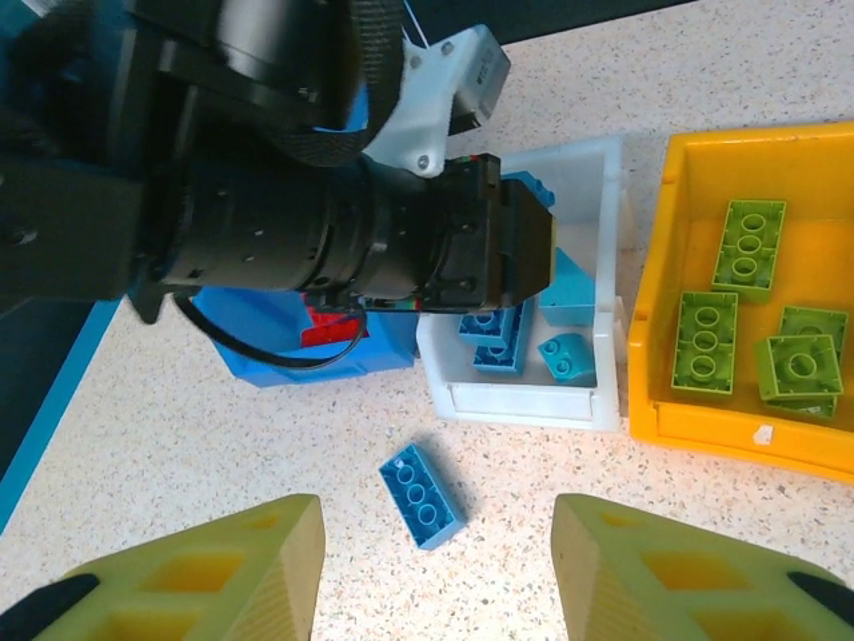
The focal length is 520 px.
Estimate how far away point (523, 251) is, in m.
0.230
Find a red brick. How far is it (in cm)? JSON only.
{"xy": [331, 325], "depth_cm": 44.6}
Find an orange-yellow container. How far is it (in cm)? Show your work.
Pixel: (654, 334)
Edge pixels: (741, 130), (741, 458)
Size in the image = 458 - 130 = 328 px
Real size ≈ 18.3 cm
Distance from the camera = focal length * real size / size in the image = 520 * 18.3 / 328 = 29.0 cm
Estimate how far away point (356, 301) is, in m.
0.203
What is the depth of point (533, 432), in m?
0.355
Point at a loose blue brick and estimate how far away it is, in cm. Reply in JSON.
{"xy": [422, 497], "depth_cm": 35.6}
